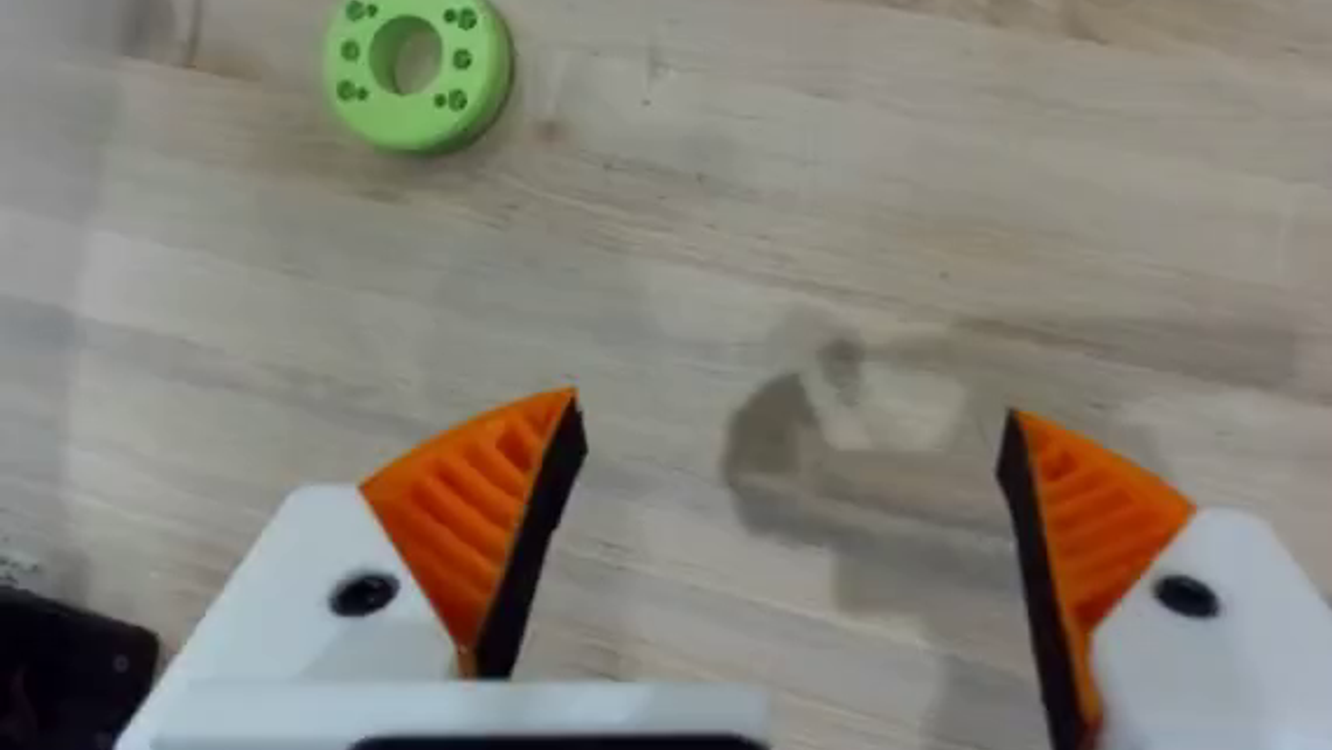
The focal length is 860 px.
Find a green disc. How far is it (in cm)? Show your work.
Pixel: (407, 1)
Edges: (325, 58), (510, 58)
Apparent span = 510 - 325 = 185 px
True span ≈ 9.1 cm
Depth = focal length * true span / apparent span = 860 * 9.1 / 185 = 42.3 cm
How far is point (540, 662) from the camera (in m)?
0.418
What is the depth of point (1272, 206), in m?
0.373
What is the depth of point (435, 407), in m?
0.425
